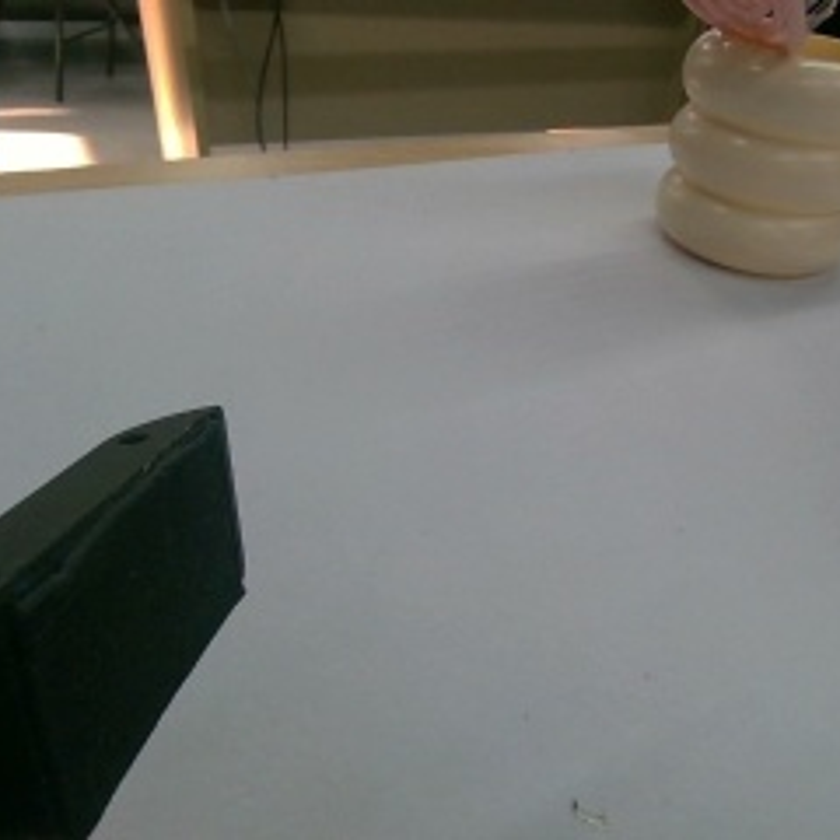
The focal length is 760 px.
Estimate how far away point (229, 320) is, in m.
0.294
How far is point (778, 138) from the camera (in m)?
0.336
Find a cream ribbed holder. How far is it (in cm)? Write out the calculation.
Location: (782, 120)
Opposite edges: (754, 274), (802, 48)
Size in the image = √((802 - 754)² + (274 - 48)²) = 231 px
Real size ≈ 10.0 cm
Depth = focal length × real size / size in the image = 760 × 10.0 / 231 = 32.9 cm
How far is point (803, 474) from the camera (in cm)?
25.4
